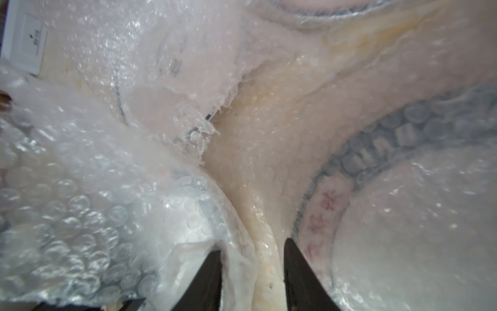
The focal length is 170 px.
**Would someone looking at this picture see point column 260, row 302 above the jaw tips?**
no

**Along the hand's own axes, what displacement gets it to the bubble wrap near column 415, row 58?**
right by 10.2 cm, up by 8.9 cm, forward by 5.9 cm

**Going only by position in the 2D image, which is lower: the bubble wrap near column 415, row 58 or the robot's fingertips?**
the robot's fingertips

